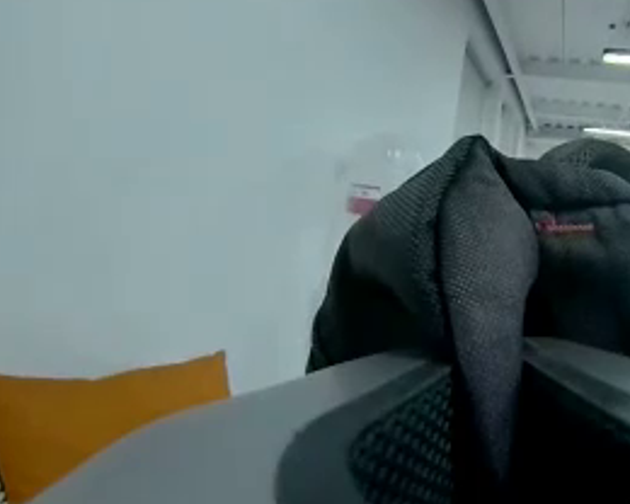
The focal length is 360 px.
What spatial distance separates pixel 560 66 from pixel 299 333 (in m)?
3.03

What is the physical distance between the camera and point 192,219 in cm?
87.1

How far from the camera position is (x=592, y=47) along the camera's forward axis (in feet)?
6.69

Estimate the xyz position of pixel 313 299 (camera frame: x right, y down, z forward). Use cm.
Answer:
(-0.6, 15.4, 129.4)

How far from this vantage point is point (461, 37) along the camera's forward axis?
5.872ft

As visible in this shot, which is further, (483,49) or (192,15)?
(483,49)

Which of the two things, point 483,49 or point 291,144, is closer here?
point 291,144

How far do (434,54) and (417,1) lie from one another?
0.31m

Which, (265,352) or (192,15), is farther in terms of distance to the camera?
(265,352)

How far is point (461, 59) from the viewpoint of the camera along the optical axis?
1851mm

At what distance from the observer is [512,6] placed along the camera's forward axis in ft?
6.28

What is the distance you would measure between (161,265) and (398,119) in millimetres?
1081

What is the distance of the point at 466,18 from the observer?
5.860 ft

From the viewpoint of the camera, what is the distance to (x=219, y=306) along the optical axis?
0.99 metres

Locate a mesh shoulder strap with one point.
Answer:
(480, 262)

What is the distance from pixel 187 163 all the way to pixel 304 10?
0.53 meters

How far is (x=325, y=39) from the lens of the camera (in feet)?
3.38

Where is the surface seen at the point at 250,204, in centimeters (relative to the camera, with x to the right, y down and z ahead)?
(-16.4, -11.6, 99.8)
